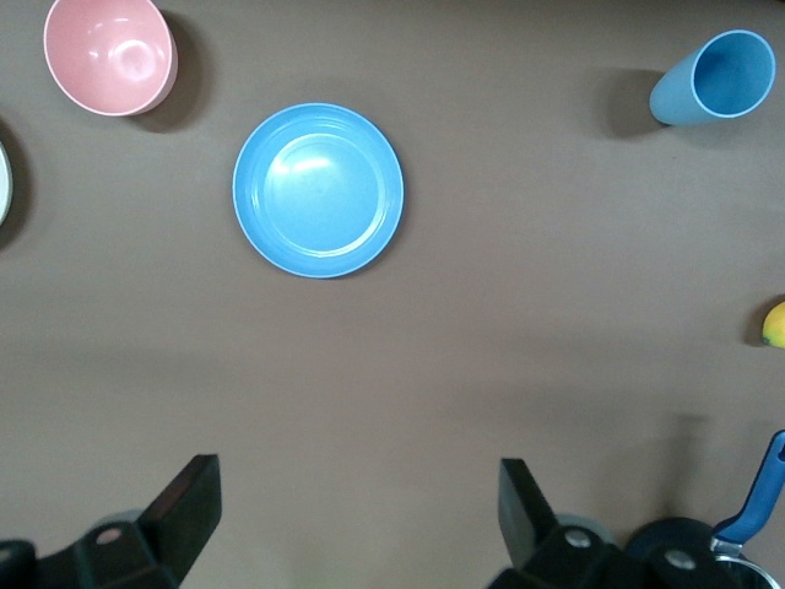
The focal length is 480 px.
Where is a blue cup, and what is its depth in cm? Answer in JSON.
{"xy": [724, 79], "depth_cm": 50.5}
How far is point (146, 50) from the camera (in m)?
0.54
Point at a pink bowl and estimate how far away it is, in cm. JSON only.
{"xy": [111, 49], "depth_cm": 53.4}
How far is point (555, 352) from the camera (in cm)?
59.9
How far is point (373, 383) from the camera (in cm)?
61.0
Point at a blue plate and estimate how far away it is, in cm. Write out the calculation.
Location: (317, 171)
Edge pixels: (318, 103), (318, 277)
Apparent size = 277 - 103 = 174 px
Physical size ≈ 20.0 cm
Depth = focal length · physical size / apparent size = 480 · 20.0 / 174 = 55.2 cm
